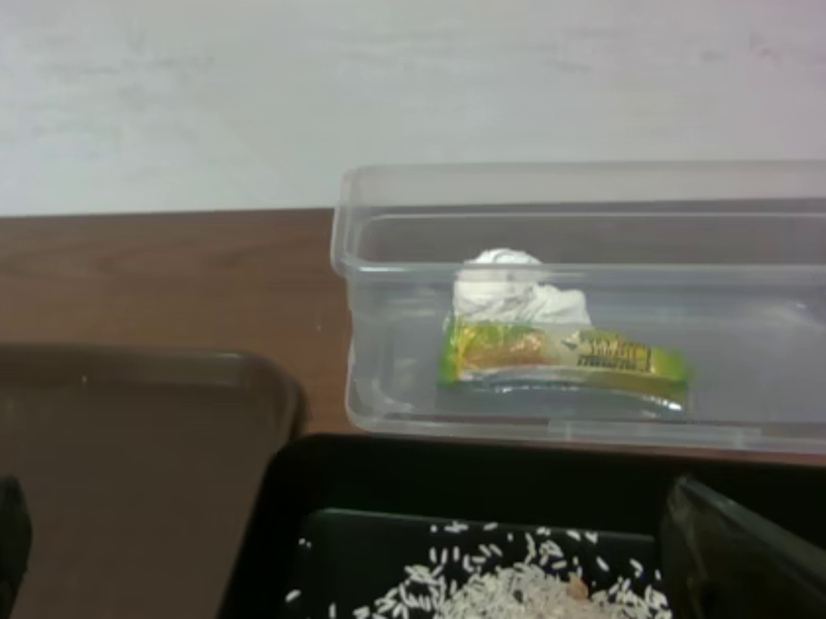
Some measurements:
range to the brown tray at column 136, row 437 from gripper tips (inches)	11.2
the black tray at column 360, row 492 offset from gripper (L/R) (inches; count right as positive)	0.4
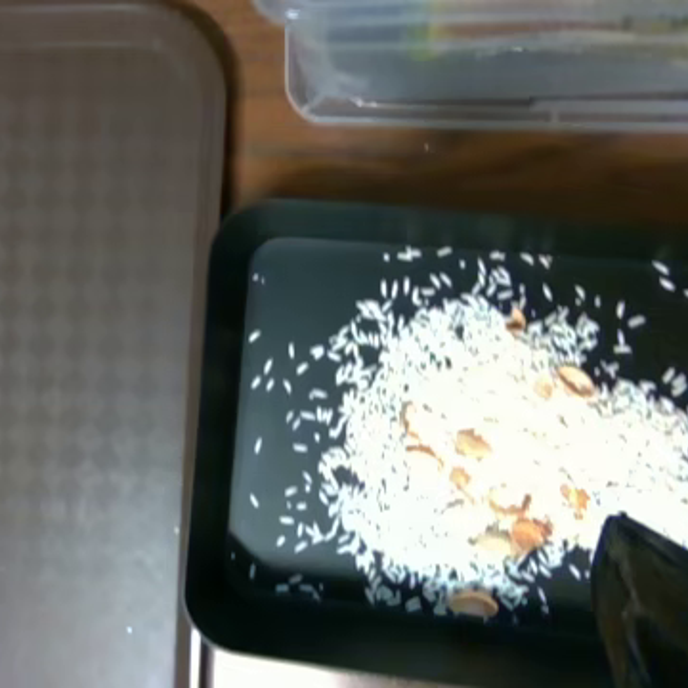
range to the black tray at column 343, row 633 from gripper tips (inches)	7.9
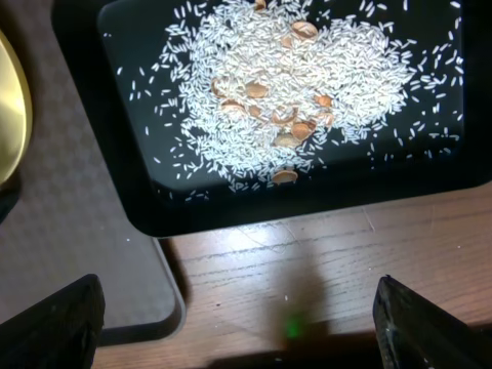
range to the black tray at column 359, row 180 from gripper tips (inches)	7.7
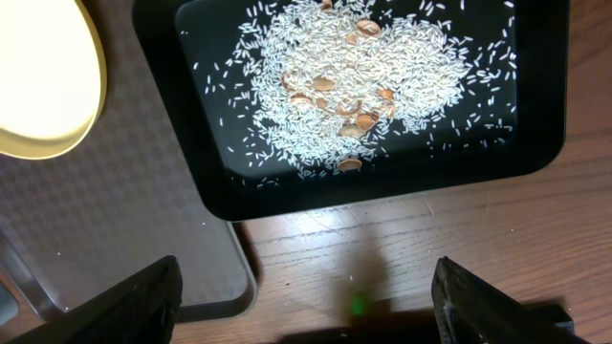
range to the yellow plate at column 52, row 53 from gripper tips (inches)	12.5
